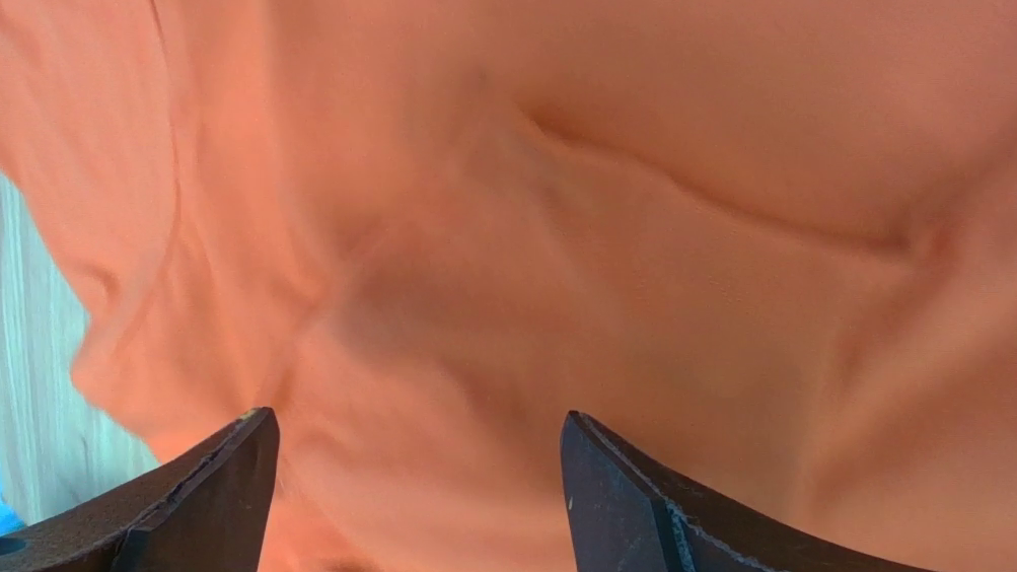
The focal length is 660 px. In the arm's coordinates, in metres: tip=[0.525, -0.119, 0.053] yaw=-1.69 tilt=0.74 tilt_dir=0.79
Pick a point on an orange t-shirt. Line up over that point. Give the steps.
Orange t-shirt: pixel (442, 207)
Where the gripper would land: (501, 370)
Offset right in the picture ≈ -0.019 m
Offset up in the picture ≈ 0.041 m
Picture right, in the arm's axes = (cos(yaw), sin(yaw)) = (cos(-1.69), sin(-1.69)) = (-0.119, -0.993)
Picture up, in the arm's axes = (-sin(yaw), cos(yaw)) = (0.993, -0.119)
Move = offset right × picture right + offset up × picture up = -0.019 × (-0.119, -0.993) + 0.041 × (0.993, -0.119) = (0.043, 0.014) m
Target = tip + move = (0.525, -0.119) + (0.043, 0.014) = (0.568, -0.105) m
Length of the move = √(0.043² + 0.014²) = 0.045 m
Already lined up (within 0.02 m)? 0.045 ≥ 0.02, so no
